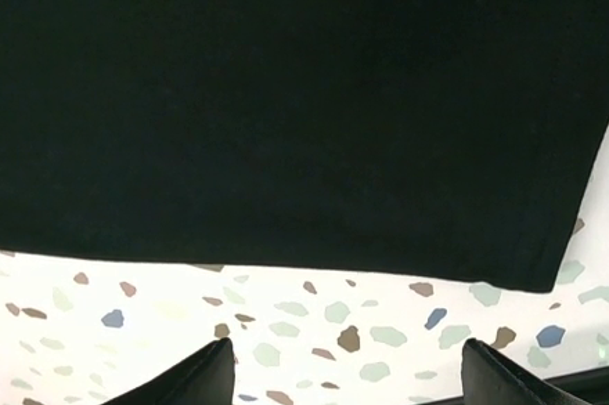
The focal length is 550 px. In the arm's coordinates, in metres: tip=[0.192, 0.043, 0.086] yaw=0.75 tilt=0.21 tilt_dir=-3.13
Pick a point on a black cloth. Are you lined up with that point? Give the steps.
Black cloth: at (338, 107)
Spot straight below the gripper: (381, 194)
Error right in the image ≈ -0.016 m
Error up in the image ≈ 0.034 m
Image right, in the arm's axes = (cos(yaw), sin(yaw)) = (cos(0.75), sin(0.75)) = (0.732, 0.682)
Image up, in the arm's axes = (-sin(yaw), cos(yaw)) = (-0.682, 0.732)
Move = error right · image right + error up · image up = -0.016 · (0.732, 0.682) + 0.034 · (-0.682, 0.732) = (-0.035, 0.014) m
Goal = tip + move = (0.192, 0.043) + (-0.035, 0.014) = (0.157, 0.057) m
Distance to move = √((-0.035)² + 0.014²) = 0.038 m
Lined up (within 0.02 m)? 0.038 ≥ 0.02, so no
